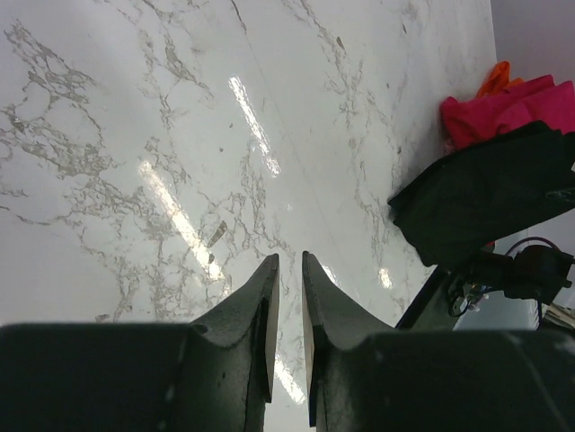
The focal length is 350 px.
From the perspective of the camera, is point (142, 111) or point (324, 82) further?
point (324, 82)

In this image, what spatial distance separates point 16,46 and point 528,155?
1.600 ft

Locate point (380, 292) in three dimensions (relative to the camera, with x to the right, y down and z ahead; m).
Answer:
(0.120, 0.102, 0.482)

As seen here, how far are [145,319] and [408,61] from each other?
0.43 m

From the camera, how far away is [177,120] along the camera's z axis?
26.8 cm

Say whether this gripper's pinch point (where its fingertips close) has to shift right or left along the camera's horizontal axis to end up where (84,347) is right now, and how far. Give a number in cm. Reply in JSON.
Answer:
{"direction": "left", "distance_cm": 1.8}

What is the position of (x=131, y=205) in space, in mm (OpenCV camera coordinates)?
(-116, -8, 253)

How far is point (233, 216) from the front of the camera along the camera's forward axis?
31.1cm

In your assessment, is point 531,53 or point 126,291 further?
point 531,53

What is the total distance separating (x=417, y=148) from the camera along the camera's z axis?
498 mm

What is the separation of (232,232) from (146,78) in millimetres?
138

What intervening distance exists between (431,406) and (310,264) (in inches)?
4.07

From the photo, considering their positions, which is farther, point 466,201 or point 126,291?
point 466,201

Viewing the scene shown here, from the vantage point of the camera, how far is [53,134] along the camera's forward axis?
21.7cm

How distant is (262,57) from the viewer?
31.1 centimetres

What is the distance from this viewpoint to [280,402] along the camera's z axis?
380 millimetres

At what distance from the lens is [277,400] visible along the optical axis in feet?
1.24

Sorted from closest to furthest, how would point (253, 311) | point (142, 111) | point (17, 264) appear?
point (253, 311)
point (17, 264)
point (142, 111)

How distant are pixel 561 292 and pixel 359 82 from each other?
0.45 metres

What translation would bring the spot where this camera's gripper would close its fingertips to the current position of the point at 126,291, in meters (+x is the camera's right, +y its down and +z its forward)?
(-0.121, 0.036, 0.109)

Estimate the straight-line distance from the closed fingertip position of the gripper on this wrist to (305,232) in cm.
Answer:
22.4

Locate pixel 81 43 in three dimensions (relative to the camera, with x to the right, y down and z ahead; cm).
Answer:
(-13.4, -11.0, 22.1)

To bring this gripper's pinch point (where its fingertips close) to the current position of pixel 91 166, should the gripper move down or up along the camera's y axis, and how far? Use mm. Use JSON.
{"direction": "up", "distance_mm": 52}

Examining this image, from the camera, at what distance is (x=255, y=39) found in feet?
0.99

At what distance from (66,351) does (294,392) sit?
0.41 meters

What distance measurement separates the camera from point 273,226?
0.34 metres

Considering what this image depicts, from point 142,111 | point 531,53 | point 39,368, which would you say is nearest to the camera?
point 39,368
